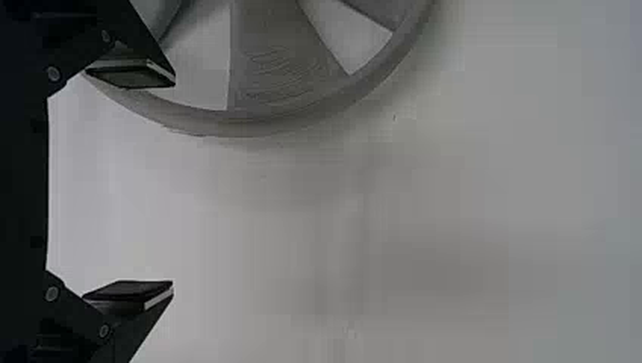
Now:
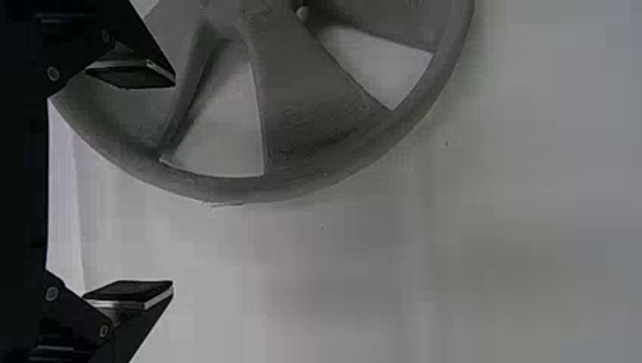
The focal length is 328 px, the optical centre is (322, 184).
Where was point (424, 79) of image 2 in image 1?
[382, 52]
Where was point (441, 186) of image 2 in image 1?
[382, 153]
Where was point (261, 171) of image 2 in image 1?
[224, 107]
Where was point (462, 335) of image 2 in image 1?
[376, 280]
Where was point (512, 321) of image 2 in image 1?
[418, 274]
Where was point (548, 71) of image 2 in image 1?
[489, 71]
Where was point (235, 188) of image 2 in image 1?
[197, 117]
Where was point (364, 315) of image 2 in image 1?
[296, 253]
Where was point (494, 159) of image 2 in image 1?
[430, 137]
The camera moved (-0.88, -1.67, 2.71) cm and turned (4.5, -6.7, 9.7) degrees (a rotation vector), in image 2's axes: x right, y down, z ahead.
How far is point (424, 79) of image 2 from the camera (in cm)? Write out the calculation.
In image 1: (382, 52)
Lens distortion: small
Without the rotation = (382, 52) rotated by (-4.5, 6.7, -9.7) degrees = (399, 67)
Parallax in x = 399 - 424 = -25 px
Pixels from centre = 399 - 322 = 77 px
Depth = (focal length * move right - pixels from centre * move ahead) / parallax = (328 * (-0.88) - 77 * 2.71) / (-25) = (-288.64 - 208.67) / (-25) = -497.31 / (-25) = 19.9 cm
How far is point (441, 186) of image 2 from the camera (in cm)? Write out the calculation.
In image 1: (382, 153)
Lens distortion: small
Without the rotation = (382, 153) rotated by (-4.5, 6.7, -9.7) degrees = (418, 165)
Parallax in x = 418 - 441 = -23 px
Pixels from centre = 418 - 322 = 96 px
Depth = (focal length * move right - pixels from centre * move ahead) / parallax = (328 * (-0.88) - 96 * 2.71) / (-23) = (-288.64 - 260.16) / (-23) = -548.8 / (-23) = 23.9 cm
